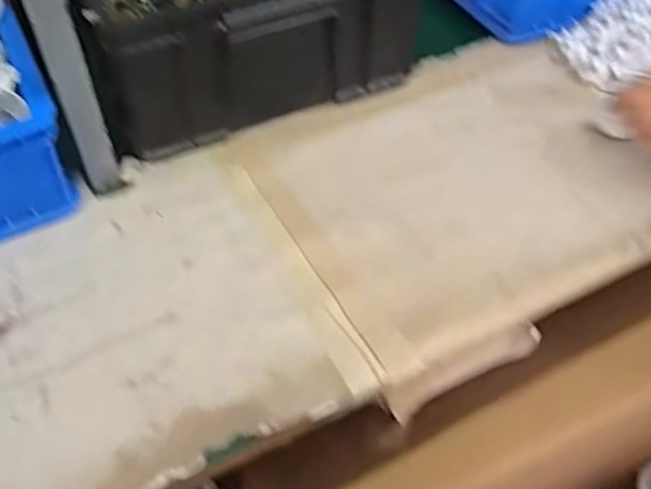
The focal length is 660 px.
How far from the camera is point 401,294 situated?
56.2 centimetres

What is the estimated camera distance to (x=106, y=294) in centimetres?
56.4

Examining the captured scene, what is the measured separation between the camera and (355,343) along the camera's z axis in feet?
1.742

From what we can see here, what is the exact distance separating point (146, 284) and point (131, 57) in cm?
21.3

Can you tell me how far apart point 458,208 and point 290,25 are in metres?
0.241

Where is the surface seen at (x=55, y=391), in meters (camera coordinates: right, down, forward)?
(-0.207, 0.112, 0.504)

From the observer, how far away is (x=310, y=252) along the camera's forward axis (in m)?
0.590

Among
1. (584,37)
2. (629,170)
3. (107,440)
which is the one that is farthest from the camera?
(584,37)

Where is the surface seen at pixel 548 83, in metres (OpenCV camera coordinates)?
(0.259, -0.189, 0.769)

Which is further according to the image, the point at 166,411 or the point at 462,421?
the point at 462,421

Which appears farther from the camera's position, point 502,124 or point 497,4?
point 497,4

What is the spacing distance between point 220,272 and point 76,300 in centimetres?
12.6

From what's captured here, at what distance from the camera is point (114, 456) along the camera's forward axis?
0.470 metres

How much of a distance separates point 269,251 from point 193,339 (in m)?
0.106

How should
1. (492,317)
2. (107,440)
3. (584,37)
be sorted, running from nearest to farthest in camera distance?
1. (107,440)
2. (492,317)
3. (584,37)

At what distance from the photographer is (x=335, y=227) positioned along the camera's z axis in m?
0.611

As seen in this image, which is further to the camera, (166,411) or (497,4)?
(497,4)

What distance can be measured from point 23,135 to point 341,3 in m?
0.331

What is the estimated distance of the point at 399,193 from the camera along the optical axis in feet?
2.097

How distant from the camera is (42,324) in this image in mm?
549

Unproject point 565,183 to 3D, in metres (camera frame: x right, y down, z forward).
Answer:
(0.235, -0.062, 0.662)

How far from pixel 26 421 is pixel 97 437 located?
58 mm

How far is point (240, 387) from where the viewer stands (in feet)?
1.669
